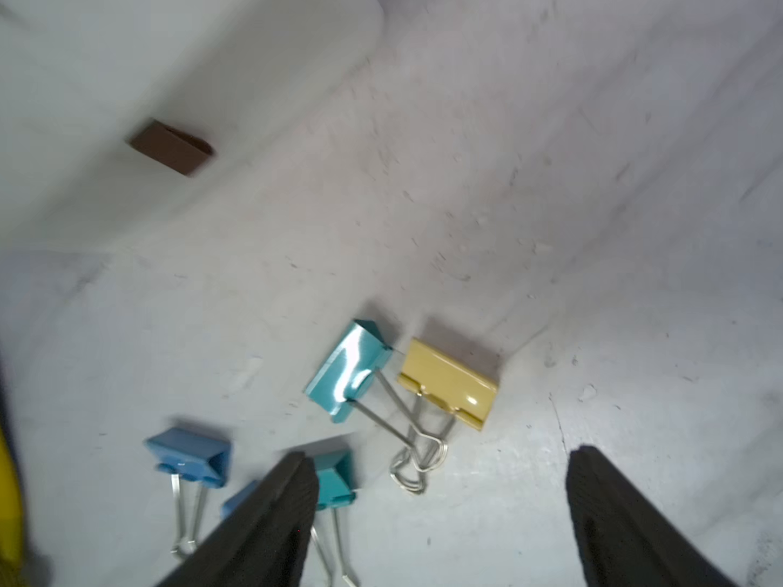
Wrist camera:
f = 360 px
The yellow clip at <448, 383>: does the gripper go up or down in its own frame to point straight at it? For pointing at the yellow clip at <448, 383>, the required vertical shift in the end effector's frame is down.
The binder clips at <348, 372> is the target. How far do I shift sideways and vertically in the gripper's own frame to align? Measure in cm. The in-plane displacement from the gripper axis to the binder clips at <348, 372> amounts to 5.2 centimeters to the left and 5.6 centimeters down.
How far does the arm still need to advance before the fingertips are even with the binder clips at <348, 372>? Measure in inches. Something like 3.8 inches.
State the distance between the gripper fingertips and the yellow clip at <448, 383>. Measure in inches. It's 3.9 inches.
